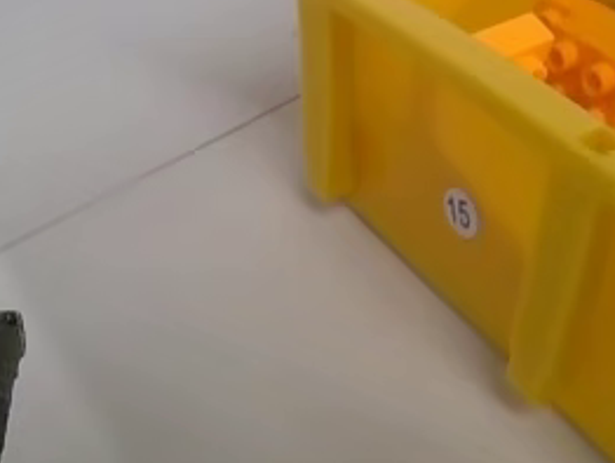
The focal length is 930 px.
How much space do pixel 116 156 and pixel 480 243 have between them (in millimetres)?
129

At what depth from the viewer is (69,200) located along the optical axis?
10.79 inches

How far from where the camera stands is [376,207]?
25.0 centimetres

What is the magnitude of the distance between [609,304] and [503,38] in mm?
125

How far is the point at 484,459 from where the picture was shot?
19.3cm

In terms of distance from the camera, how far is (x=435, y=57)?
0.19 m

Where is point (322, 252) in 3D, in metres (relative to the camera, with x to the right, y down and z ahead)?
(0.004, 0.006, 0.252)

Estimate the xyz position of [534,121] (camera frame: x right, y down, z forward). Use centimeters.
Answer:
(4.0, -1.9, 16.7)

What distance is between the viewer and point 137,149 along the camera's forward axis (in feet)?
0.96

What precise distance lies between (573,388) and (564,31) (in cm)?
12.4

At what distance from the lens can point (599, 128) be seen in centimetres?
16.3

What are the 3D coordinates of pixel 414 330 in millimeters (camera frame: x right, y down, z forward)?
(26, 24, 227)

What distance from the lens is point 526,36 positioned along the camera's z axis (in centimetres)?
27.8

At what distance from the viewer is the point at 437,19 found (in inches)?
7.76

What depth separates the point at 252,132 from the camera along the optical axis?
299 millimetres
